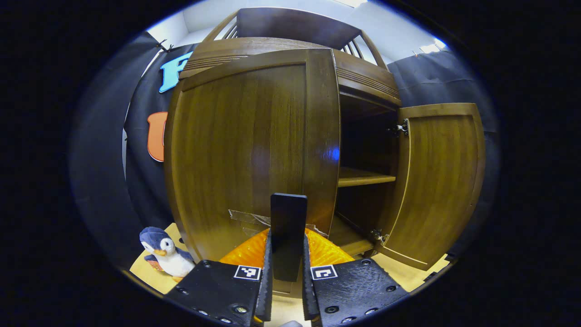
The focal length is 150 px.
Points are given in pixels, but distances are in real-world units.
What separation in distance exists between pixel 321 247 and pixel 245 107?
171mm

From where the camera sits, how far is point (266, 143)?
0.144m

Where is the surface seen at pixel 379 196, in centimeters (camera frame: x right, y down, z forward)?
(27.6, 11.0, 37.2)

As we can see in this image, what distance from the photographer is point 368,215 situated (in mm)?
405

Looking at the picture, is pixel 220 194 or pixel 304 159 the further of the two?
pixel 220 194

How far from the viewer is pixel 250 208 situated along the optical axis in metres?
0.154

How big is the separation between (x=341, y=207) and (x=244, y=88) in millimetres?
610

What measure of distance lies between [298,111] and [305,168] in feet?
0.208

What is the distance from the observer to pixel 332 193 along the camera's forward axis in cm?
13.4

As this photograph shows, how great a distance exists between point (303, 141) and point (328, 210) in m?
0.081

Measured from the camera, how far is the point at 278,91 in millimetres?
136

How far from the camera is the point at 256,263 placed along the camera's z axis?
2.97 inches

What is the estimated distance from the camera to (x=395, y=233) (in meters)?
0.281

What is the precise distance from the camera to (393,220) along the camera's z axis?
296 mm

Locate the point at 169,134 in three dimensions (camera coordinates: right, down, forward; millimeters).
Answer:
(-189, -56, 169)

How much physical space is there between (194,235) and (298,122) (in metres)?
0.263

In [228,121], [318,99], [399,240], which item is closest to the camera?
[318,99]

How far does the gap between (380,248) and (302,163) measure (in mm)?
440

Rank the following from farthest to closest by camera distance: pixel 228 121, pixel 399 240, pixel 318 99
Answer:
pixel 399 240, pixel 228 121, pixel 318 99

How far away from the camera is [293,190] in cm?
14.1

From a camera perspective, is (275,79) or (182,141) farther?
(182,141)

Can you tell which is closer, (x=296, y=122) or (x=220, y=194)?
(x=296, y=122)

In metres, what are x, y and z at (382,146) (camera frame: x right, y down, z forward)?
(0.280, -0.061, 0.364)
